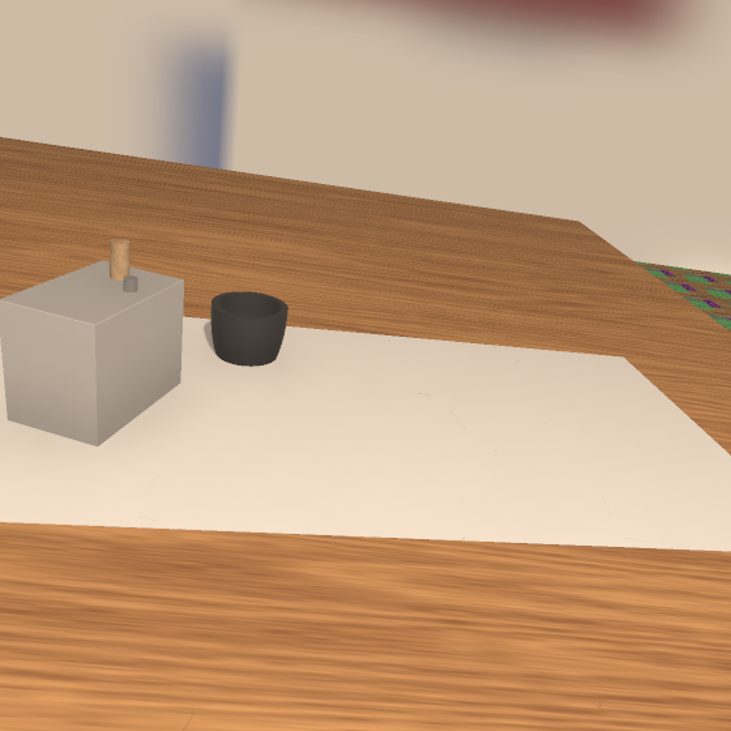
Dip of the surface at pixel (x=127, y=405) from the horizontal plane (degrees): 90°
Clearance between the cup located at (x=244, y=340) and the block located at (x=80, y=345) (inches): 1.5 inches
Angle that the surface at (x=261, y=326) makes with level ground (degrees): 89°
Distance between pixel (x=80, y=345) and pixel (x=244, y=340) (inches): 5.0 inches
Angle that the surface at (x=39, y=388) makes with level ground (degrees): 90°
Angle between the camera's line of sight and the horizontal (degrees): 25°
